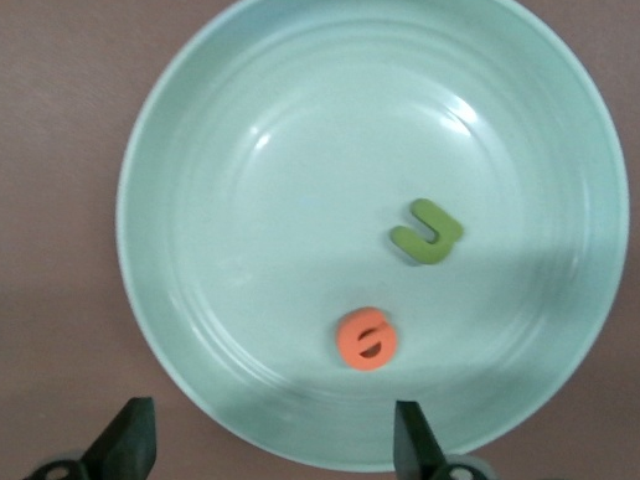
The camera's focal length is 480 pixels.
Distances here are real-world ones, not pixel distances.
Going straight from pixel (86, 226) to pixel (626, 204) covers 22 centimetres.
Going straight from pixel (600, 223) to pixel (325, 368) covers 13 centimetres.
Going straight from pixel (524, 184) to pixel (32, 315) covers 22 centimetres.
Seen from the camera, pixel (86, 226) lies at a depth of 21 centimetres.
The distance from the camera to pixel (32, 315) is 21 centimetres.
